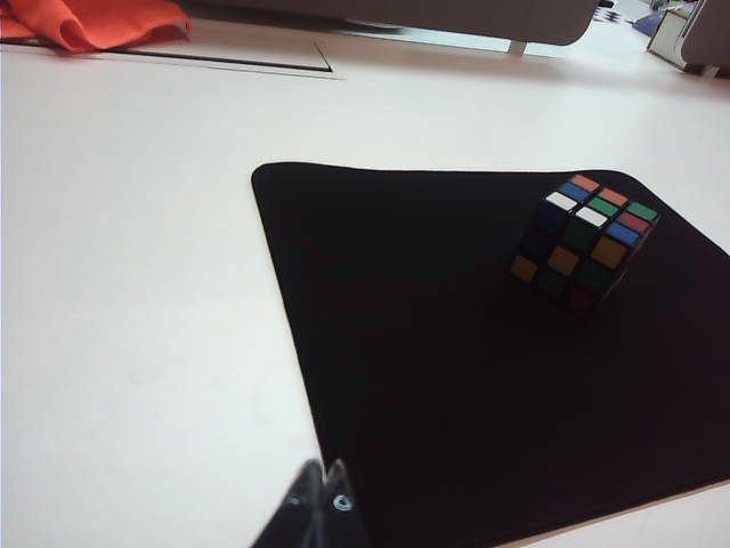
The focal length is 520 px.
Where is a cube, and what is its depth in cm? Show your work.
Location: (584, 234)
Edges: (549, 297), (611, 189)
Apparent size = √((611 - 549)² + (297 - 189)²) = 125 px
Actual size ≈ 7.8 cm
Distance = focal length × actual size / apparent size = 520 × 7.8 / 125 = 32.4 cm
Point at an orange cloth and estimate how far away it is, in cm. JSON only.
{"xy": [84, 25], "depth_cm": 48.2}
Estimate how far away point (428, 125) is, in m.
0.509
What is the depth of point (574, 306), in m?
0.319
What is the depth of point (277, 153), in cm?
40.8
